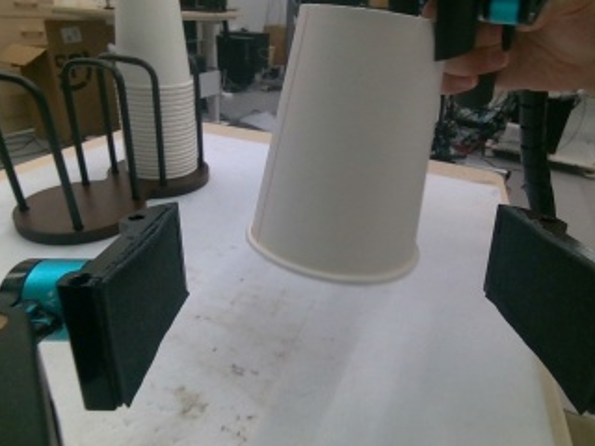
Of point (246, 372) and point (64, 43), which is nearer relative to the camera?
point (246, 372)

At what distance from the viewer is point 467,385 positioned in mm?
226

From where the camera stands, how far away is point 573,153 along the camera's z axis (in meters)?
2.985

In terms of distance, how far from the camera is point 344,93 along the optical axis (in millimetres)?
131

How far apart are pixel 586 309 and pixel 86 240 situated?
34.0cm

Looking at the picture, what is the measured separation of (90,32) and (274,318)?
2.542 metres

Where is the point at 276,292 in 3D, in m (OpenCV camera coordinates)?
(-0.015, 0.050, 0.288)

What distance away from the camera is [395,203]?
0.472 feet

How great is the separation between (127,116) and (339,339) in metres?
0.255

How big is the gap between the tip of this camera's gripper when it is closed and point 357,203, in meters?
0.032

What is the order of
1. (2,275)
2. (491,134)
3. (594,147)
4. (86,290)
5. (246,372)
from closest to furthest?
(86,290) → (246,372) → (2,275) → (491,134) → (594,147)

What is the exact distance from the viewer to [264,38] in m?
3.754

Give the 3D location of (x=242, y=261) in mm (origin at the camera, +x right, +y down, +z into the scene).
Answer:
(-44, 30, 321)

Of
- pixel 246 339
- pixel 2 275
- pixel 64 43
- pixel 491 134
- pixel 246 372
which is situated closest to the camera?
pixel 246 372

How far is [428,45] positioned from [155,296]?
11.1cm

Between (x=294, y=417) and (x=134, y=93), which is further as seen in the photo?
(x=134, y=93)

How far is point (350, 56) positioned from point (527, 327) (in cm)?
9.2

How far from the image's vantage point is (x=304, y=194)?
144 mm

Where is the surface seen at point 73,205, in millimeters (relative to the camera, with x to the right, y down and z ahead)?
(-175, -14, 315)

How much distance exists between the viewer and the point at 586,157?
2.932 metres

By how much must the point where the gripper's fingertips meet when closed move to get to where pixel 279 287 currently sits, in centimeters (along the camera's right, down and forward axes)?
(-2.3, 3.9, 18.0)

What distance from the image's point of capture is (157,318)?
3.45 inches

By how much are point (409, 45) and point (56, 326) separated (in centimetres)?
12.1

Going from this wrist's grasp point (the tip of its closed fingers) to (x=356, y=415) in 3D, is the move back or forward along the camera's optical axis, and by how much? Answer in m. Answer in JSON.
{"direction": "forward", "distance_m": 0.091}

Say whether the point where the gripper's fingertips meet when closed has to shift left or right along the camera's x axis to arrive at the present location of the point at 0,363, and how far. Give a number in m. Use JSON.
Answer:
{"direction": "left", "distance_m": 0.050}

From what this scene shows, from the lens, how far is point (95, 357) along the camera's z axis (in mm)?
70

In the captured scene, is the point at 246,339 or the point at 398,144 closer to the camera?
the point at 398,144
